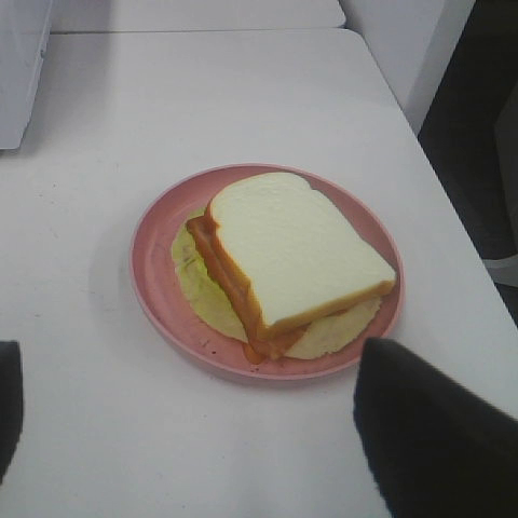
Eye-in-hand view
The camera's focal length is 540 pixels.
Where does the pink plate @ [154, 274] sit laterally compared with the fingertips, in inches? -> left 0.9 in
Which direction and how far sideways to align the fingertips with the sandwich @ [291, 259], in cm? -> right 7.8 cm
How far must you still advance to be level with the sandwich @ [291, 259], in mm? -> 253 mm
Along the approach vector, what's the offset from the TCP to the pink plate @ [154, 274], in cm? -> 28.6 cm
